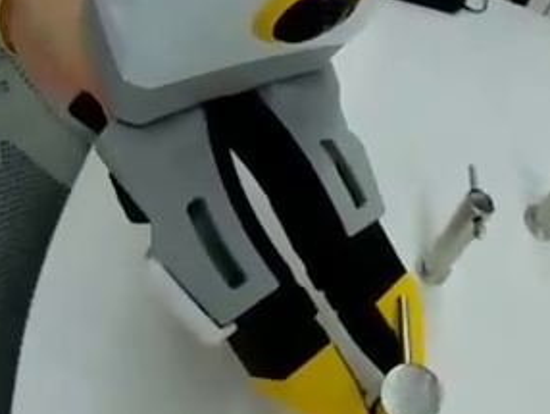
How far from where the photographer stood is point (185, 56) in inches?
3.27

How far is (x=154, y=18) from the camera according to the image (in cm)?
7.4

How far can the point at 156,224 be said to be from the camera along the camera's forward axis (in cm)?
10.4

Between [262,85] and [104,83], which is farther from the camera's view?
[262,85]

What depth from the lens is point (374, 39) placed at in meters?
0.330

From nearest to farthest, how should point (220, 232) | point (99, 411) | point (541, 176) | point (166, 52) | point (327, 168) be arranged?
point (166, 52)
point (220, 232)
point (327, 168)
point (99, 411)
point (541, 176)

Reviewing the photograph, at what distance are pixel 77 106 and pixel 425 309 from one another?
18.4 cm

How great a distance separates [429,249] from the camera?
19.3 cm

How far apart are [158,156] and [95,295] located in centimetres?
12.0

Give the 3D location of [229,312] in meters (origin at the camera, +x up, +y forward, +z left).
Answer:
(-0.027, 0.106, 0.013)

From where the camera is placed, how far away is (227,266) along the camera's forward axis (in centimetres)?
11.1

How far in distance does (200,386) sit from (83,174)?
0.491 feet

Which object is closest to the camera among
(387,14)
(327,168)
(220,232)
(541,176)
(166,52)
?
(166,52)

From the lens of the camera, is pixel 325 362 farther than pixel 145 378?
No

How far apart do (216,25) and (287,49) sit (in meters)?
0.030

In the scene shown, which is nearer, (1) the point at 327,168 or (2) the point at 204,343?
(1) the point at 327,168

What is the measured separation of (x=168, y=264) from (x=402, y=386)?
0.246 ft

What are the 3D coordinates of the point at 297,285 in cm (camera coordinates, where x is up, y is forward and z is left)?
(-2.3, 11.7, -0.6)

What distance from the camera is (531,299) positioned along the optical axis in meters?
0.190

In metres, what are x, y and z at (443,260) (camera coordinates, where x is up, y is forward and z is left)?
(-0.025, 0.180, -0.079)

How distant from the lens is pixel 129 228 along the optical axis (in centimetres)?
21.5

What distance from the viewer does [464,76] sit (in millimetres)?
309

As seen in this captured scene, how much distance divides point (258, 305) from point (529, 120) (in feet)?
0.943
